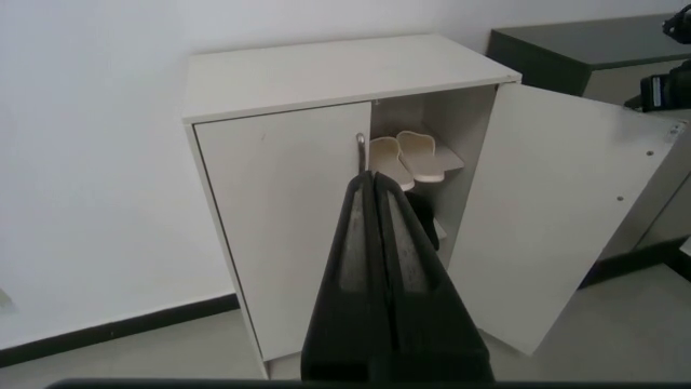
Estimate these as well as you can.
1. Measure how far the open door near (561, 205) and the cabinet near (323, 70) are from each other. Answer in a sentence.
My estimate is 44.1 cm.
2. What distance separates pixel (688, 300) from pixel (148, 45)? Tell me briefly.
Looks like 163.0 cm.
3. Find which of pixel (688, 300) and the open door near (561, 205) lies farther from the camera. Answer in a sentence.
That's pixel (688, 300).
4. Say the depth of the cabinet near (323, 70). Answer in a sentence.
I'd estimate 52.1 cm.
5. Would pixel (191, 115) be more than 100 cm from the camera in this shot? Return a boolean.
false
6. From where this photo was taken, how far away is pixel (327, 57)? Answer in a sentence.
I'd say 57.5 cm.
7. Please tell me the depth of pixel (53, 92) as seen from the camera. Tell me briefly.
Somewhere near 58.0 cm.
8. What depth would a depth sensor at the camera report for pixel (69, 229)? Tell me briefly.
73.0 cm, roughly.
